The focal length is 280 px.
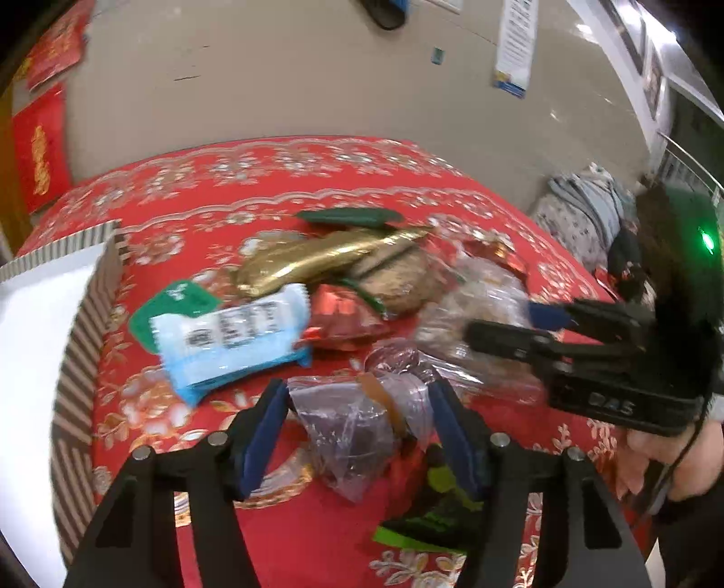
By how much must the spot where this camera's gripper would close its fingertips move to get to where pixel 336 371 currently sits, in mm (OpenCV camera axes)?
(-11, -2, 22)

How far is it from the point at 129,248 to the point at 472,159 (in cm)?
89.8

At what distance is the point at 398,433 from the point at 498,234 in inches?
12.01

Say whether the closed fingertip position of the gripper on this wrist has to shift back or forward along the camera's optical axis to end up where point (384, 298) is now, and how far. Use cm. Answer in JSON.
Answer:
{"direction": "forward", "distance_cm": 3.4}

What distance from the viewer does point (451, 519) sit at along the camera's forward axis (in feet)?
0.267

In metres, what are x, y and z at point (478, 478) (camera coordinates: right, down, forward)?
(0.033, 0.045, 0.060)

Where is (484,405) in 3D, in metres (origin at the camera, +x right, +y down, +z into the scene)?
(0.078, 0.058, 0.150)

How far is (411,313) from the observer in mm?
180

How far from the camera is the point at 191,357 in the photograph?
0.114 meters

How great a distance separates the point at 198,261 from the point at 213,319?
0.100 meters

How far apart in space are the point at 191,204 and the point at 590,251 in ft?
4.327

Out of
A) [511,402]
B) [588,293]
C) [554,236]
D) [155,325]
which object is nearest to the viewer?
[155,325]

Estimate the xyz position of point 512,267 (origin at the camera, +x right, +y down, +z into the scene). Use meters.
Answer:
(0.132, -0.037, 0.208)

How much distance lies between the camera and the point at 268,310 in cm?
13.7

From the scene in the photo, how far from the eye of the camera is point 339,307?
0.451ft

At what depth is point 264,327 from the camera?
0.435 ft

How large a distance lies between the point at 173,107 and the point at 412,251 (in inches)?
21.21

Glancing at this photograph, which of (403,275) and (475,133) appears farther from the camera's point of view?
(475,133)

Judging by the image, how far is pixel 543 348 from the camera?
0.343 feet

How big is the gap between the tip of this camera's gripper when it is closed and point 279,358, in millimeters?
40

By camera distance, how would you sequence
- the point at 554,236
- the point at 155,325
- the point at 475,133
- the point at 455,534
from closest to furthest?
the point at 455,534 → the point at 155,325 → the point at 475,133 → the point at 554,236

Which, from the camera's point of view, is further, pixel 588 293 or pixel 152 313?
pixel 588 293

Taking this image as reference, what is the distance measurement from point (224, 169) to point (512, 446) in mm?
429

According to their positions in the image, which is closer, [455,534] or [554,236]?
[455,534]

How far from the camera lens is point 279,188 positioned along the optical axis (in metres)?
0.298

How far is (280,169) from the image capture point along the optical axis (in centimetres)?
34.2

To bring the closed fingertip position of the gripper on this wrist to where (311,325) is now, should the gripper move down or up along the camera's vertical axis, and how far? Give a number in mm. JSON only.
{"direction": "up", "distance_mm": 28}
